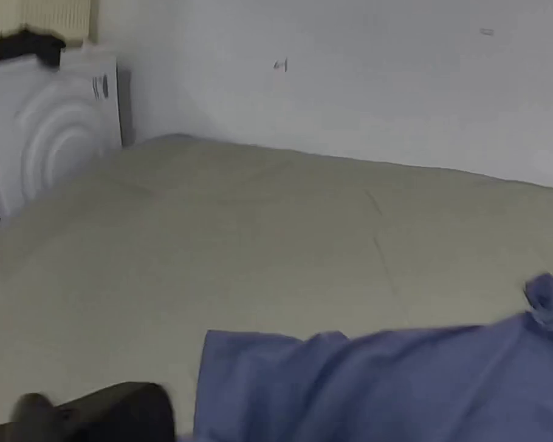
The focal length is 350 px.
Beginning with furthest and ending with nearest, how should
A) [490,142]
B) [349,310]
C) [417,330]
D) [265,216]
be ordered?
[490,142] → [265,216] → [349,310] → [417,330]

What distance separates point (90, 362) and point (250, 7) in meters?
1.093

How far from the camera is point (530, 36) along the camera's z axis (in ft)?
2.545

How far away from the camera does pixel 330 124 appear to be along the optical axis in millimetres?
1110

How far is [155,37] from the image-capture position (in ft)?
3.804

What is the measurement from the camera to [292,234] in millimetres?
603

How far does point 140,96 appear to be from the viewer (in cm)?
128.1

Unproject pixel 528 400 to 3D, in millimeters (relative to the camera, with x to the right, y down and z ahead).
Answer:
(256, 198, 264)

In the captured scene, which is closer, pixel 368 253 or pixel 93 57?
pixel 368 253

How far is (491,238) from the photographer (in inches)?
23.03

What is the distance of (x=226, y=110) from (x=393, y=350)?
3.460 ft

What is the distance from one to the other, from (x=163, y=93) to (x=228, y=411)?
4.002ft

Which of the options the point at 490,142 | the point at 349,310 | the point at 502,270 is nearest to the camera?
the point at 349,310

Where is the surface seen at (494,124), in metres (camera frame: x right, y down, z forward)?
(0.692, -0.331, 0.937)

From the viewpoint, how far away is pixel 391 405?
29.0cm

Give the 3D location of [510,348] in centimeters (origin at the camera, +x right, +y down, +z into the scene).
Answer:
(27.1, 15.7, 32.5)

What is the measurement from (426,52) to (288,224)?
738mm

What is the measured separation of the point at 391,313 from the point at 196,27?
1147 mm

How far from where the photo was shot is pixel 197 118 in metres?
1.247

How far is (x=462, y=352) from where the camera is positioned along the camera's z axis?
332 mm

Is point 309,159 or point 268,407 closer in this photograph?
point 268,407

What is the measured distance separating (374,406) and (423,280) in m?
0.247

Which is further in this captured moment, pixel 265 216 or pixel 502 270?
pixel 265 216
